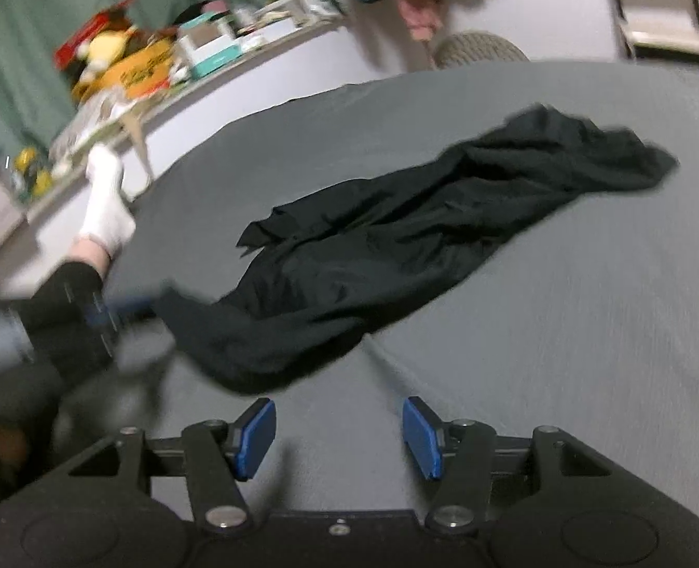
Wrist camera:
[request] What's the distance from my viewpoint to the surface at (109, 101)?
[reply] 82 cm
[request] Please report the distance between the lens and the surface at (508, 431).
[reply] 16 cm
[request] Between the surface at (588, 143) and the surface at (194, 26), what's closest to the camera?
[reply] The surface at (588, 143)
